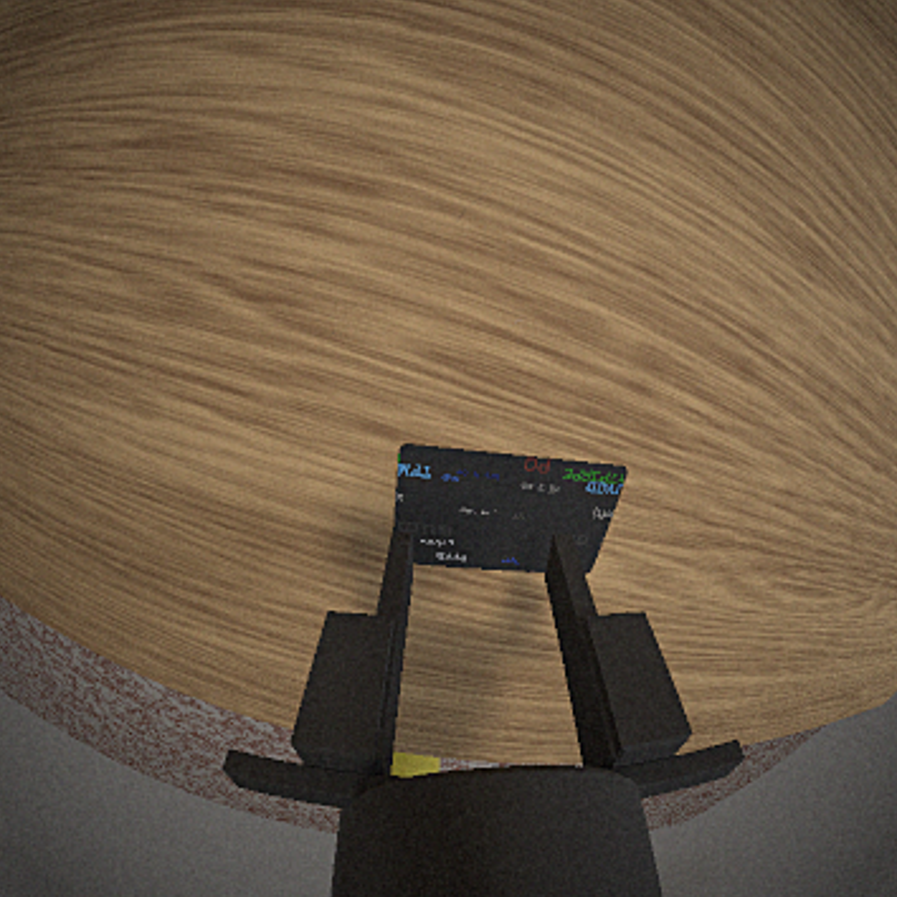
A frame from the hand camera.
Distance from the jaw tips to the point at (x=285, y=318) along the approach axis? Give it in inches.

About 1.0in

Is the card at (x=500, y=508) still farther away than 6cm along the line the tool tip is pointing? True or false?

False

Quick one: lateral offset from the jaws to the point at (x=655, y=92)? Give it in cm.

Right 5.6cm

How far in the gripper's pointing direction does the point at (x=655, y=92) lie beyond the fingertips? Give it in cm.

About 2.8cm

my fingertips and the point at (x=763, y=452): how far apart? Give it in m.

About 0.131m

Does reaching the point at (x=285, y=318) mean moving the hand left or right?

Left

